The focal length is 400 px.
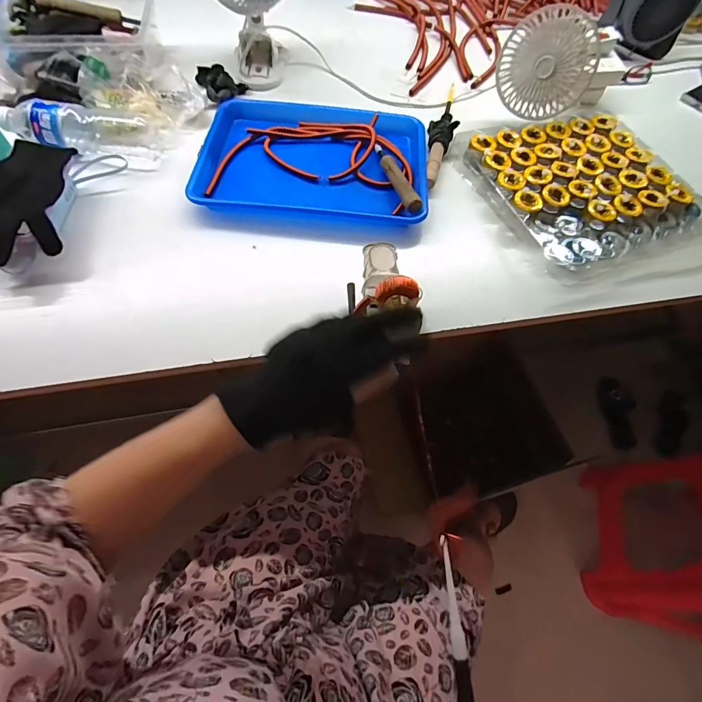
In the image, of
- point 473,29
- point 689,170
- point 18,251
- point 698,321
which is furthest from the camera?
point 698,321

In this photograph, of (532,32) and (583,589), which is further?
(583,589)

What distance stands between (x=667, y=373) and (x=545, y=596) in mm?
728

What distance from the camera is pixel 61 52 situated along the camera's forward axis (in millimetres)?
611

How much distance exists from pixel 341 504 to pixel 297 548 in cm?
10.2

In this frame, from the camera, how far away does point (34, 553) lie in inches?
9.52

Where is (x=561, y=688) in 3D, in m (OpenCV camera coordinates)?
(0.506, 0.808, 0.950)

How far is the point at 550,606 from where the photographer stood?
1023 millimetres

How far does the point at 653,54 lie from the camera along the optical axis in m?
0.84

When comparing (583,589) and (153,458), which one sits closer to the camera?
(153,458)

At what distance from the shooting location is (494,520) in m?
1.02

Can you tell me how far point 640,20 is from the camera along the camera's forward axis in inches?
30.68

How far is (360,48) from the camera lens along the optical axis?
2.620 ft

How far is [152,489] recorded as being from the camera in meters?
0.30

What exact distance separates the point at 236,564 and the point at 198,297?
386 millimetres

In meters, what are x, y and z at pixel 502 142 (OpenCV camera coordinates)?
(0.235, -0.324, 0.617)

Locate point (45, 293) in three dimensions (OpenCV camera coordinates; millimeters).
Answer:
(-381, -72, 495)

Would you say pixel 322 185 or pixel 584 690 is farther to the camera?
pixel 584 690

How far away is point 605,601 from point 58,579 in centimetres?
124.6

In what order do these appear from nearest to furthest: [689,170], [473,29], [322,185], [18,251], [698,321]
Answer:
[18,251]
[322,185]
[689,170]
[473,29]
[698,321]

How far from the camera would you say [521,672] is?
97.3 cm

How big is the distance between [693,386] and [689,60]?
0.84 m

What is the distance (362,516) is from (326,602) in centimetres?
39.4
